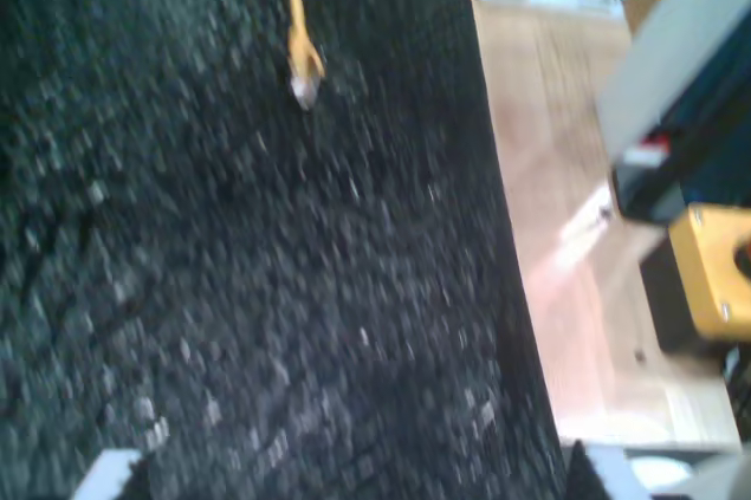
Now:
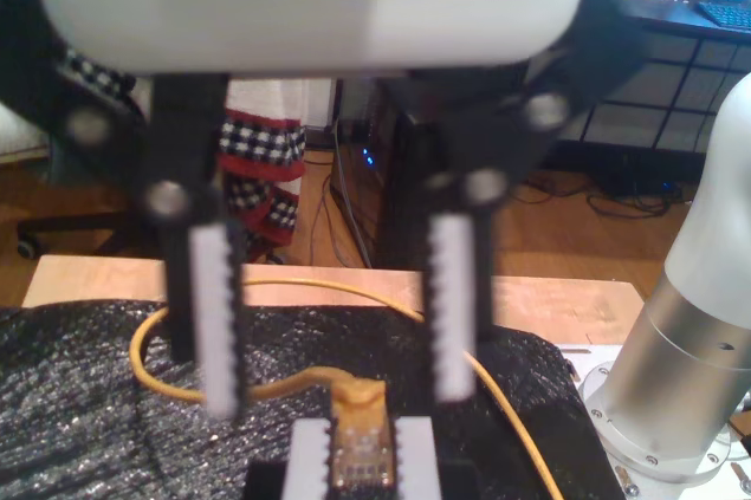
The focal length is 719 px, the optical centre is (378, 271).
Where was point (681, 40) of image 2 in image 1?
out of view
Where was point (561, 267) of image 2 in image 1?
out of view
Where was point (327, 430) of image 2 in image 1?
moved
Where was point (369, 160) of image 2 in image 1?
out of view
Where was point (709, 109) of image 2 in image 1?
out of view
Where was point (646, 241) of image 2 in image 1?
out of view
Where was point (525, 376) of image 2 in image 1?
out of view
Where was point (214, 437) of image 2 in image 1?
out of view
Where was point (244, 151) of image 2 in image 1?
out of view
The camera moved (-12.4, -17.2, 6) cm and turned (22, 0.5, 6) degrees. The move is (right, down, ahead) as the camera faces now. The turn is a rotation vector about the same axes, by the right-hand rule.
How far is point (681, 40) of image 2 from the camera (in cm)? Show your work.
Match in image 1: out of view, so can't triangulate
Depth by eye: about 229.4 cm
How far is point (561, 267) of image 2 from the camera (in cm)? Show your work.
Match in image 1: out of view, so can't triangulate
Depth by eye: about 211.0 cm
